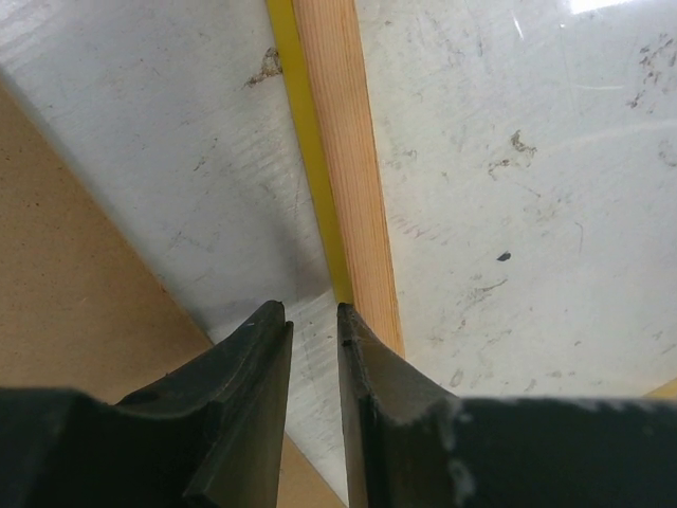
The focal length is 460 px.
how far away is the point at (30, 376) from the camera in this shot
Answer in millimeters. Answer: 128
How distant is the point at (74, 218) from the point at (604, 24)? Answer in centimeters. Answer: 17.7
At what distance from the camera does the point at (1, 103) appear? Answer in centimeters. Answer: 9.8
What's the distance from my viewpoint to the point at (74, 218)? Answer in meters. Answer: 0.115
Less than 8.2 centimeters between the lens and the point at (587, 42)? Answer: no
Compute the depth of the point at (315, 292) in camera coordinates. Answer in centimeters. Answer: 16.0
